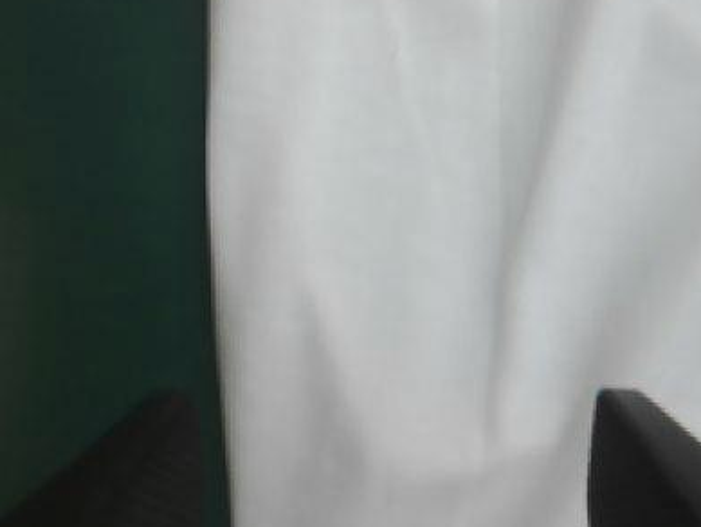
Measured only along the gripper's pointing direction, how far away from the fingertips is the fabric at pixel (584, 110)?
0.157 m forward.
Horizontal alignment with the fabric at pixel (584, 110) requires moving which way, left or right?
Should be right.
